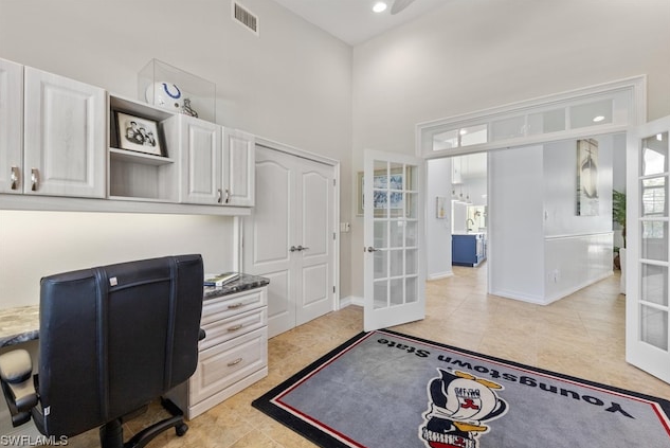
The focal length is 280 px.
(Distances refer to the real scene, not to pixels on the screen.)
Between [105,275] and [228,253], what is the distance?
5.68 ft

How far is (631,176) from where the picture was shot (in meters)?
2.50

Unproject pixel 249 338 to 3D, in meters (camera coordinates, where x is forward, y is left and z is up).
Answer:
(2.25, 0.68, -0.91)

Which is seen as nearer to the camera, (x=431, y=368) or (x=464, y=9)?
(x=431, y=368)

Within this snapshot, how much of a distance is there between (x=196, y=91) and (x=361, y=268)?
3065mm

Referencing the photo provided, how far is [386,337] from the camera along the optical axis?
3.14m

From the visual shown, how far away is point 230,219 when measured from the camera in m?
2.80

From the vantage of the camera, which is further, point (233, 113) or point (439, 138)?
point (439, 138)

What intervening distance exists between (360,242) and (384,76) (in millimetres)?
2449

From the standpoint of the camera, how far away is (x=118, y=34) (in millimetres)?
2102

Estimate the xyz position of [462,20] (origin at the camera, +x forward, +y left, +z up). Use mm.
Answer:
(3474, -1560, 2494)

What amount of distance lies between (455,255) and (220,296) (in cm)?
740

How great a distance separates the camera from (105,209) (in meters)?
1.74

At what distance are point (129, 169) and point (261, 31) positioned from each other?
7.09ft

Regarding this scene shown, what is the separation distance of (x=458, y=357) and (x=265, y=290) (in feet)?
6.26

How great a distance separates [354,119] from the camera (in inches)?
175

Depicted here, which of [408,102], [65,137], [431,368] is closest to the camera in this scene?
[65,137]

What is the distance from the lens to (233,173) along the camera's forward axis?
2.41 m

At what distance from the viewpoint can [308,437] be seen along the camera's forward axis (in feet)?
5.60

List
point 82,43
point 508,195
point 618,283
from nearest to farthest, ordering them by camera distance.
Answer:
point 82,43 < point 508,195 < point 618,283

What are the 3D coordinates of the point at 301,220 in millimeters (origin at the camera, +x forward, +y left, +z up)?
(3530, 420, 38)

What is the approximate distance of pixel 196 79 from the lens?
251cm

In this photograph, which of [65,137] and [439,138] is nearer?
[65,137]
